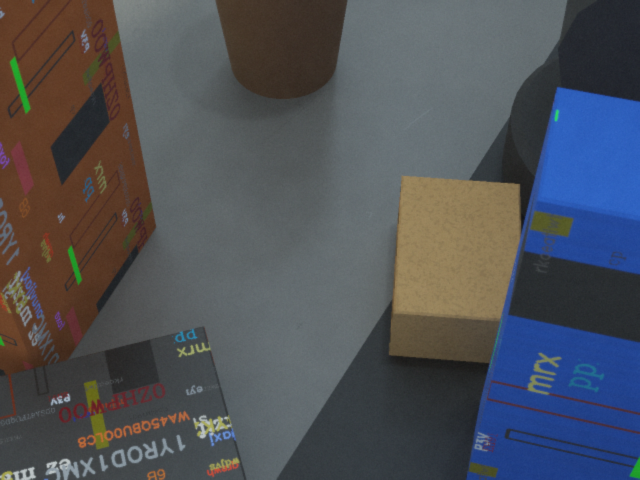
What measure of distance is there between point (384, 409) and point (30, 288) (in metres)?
0.140

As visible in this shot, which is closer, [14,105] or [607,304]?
[607,304]

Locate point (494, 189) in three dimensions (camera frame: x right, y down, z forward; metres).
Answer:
(0.071, -0.020, 0.450)

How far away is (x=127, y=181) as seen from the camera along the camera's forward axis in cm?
43.5

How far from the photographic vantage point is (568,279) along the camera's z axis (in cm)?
29.0

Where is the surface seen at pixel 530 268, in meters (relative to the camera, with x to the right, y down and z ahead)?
(0.055, 0.007, 0.290)

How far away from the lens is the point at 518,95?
482 mm

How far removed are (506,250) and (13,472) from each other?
0.200 meters

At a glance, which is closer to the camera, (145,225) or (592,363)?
(592,363)

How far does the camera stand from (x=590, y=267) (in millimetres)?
284

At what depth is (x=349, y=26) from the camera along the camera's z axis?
555 millimetres

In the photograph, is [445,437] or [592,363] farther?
[445,437]

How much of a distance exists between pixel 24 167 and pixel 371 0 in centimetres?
26.0

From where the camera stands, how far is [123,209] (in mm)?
441

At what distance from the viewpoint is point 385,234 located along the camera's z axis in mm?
477

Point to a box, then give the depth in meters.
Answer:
(452, 266), 0.427 meters

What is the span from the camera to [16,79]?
0.337m

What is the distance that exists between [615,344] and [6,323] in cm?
21.0
